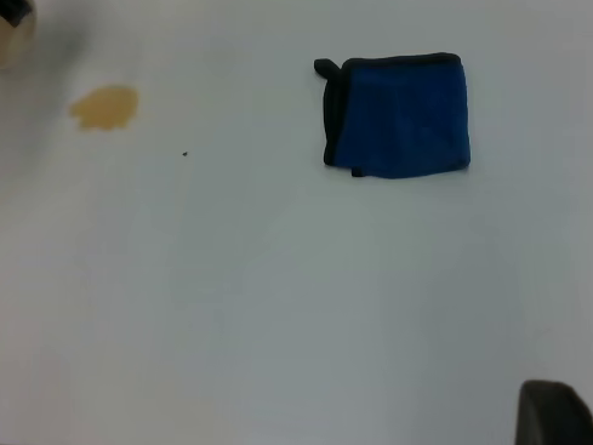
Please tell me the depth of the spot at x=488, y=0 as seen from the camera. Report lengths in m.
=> 0.657 metres, roughly.
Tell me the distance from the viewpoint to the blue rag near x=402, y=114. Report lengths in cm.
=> It's 58.6 centimetres away.
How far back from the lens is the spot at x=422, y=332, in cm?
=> Roughly 50.6 centimetres from the viewpoint.
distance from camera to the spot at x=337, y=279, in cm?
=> 53.1 centimetres from the camera.
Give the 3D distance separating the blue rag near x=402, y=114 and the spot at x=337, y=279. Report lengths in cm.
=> Just about 14.9 centimetres.
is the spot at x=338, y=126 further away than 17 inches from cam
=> Yes.
